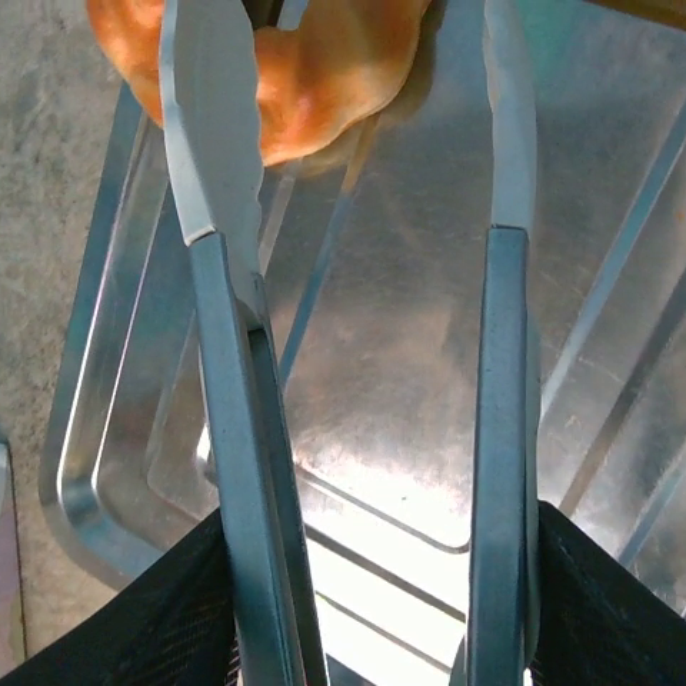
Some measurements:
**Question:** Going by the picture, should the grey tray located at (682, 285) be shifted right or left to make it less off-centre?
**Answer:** Left.

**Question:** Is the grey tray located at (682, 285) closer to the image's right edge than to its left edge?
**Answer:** Yes.

